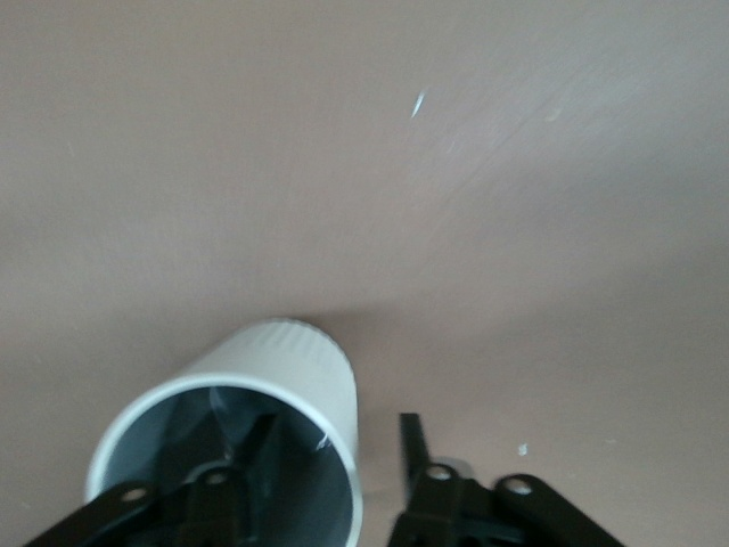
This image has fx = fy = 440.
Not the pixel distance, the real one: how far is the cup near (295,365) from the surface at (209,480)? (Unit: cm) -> 5.3 cm
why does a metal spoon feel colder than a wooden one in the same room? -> Metal conducts heat away from your hand faster than wood does.
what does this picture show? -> It shows a white, cup-like object with a dark grey inside, with one black gripper finger inside its opening and the other outside it, against a plain brownish-grey surface.
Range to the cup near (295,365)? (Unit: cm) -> 16.0 cm
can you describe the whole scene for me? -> A white cylindrical cup with a dark grey interior sits near the bottom left, with its open end facing the camera. Two black gripper fingers with metal screws come in from the bottom edge, one inside the cup and one to its right. The rest of the view is a smooth, brownish-grey surface with a few small, pale flecks on it.
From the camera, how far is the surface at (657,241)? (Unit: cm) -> 21.7 cm
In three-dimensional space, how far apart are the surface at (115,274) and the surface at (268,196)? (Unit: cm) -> 8.4 cm
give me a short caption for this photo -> A black gripper reaches into a white cup on a plain, brownish-grey surface.
